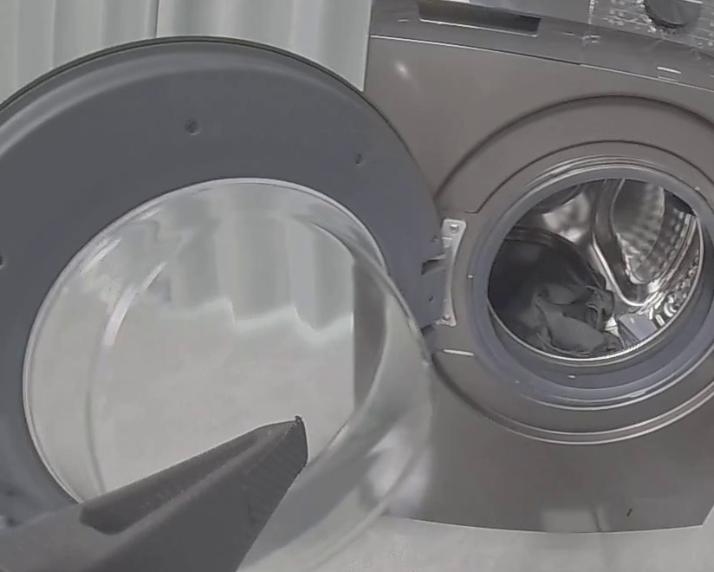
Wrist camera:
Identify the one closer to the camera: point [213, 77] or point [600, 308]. point [213, 77]
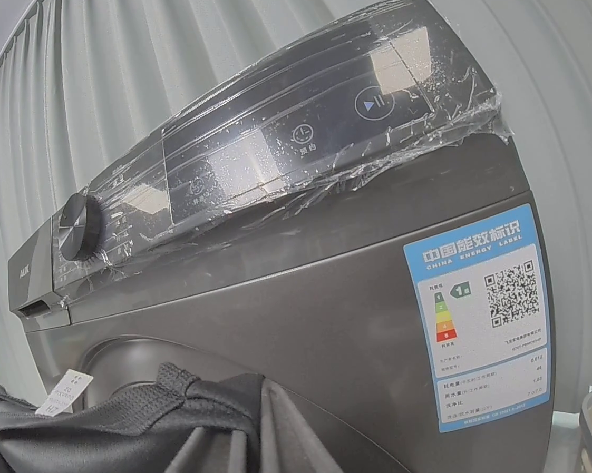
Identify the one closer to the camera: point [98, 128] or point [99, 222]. point [99, 222]
